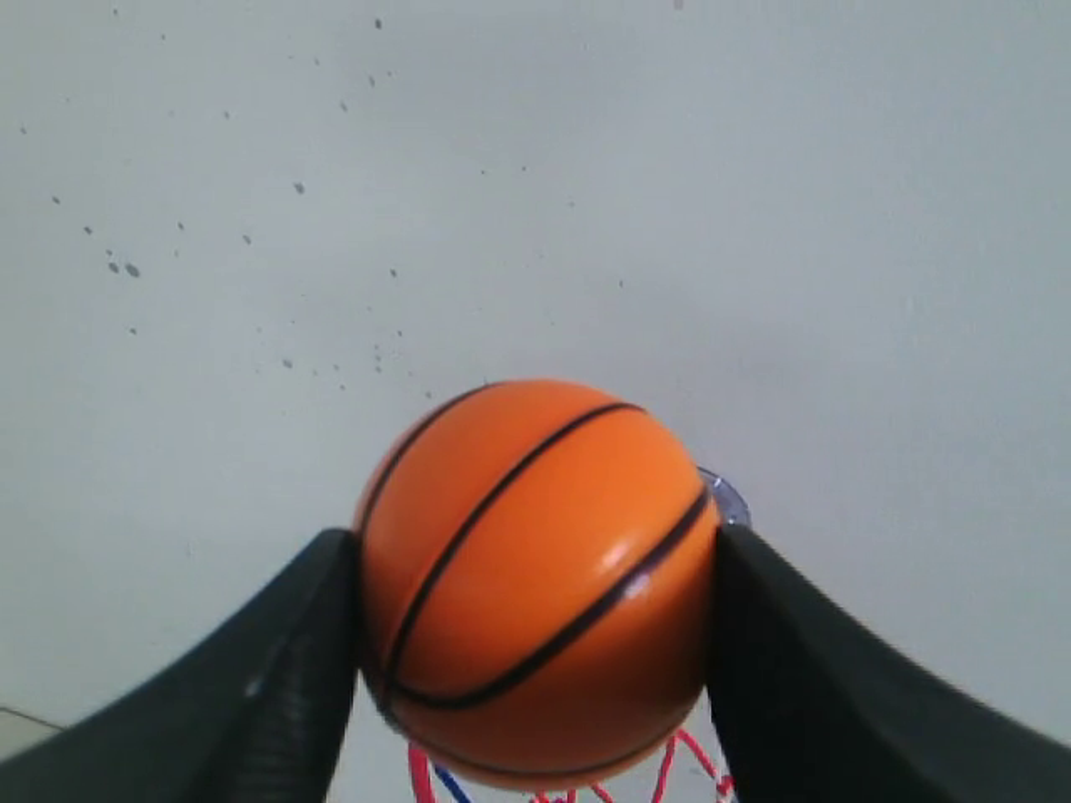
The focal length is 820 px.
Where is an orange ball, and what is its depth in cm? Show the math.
Location: (538, 526)
Endpoints: (361, 570), (710, 599)
Size in the image = √((710 - 361)² + (599 - 570)²) = 350 px
Real size ≈ 4.4 cm
Depth = focal length × real size / size in the image = 820 × 4.4 / 350 = 10.3 cm
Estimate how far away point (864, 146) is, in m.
0.200
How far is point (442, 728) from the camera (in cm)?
9.9
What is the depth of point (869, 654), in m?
0.083
